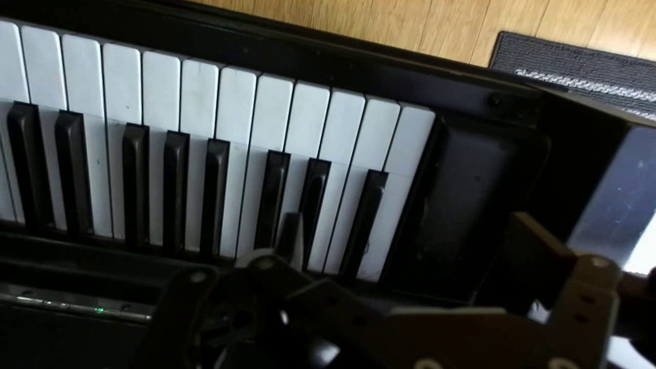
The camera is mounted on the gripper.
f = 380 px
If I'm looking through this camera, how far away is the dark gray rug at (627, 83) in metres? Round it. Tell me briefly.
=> Depth: 1.00 m.
